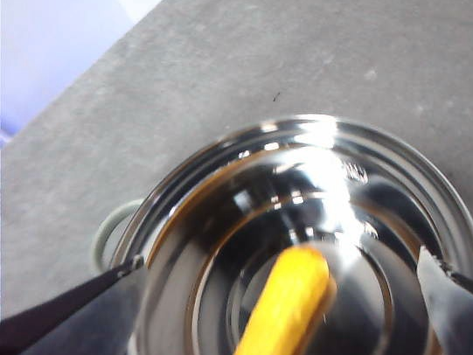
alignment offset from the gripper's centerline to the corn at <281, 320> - 4 millimetres left / 111 millimetres down
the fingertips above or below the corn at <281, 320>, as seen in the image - above
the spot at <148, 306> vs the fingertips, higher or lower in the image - lower
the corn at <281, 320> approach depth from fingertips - 109 millimetres
